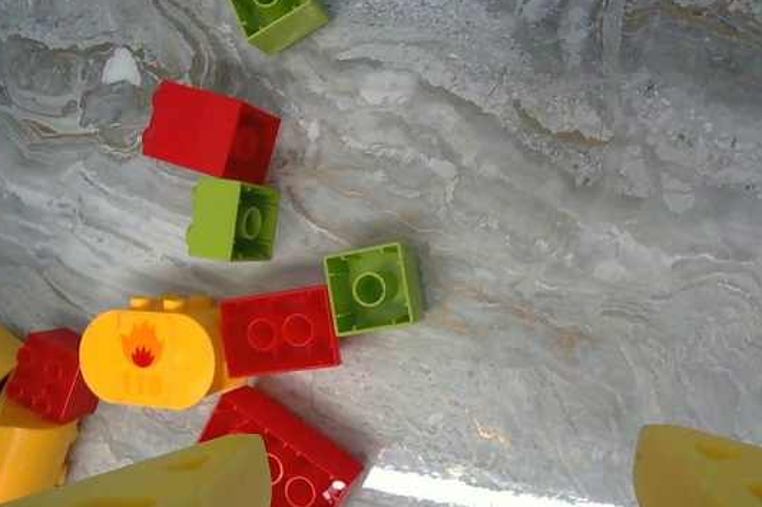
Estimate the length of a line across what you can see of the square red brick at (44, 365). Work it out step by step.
Actual span: about 4.2 cm
Opposite edges: (35, 332), (60, 423)
Apparent span = sqrt((60 - 35)^2 + (423 - 332)^2) = 94 px
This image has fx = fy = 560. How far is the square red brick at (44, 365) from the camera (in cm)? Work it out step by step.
Depth = focal length * actual span / apparent span = 560 * 4.2 / 94 = 25.0 cm
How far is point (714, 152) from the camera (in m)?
0.209
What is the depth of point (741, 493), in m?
0.067
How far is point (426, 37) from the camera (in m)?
0.233
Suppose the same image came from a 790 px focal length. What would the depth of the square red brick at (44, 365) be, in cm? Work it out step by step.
Depth = focal length * actual span / apparent span = 790 * 4.2 / 94 = 35.3 cm
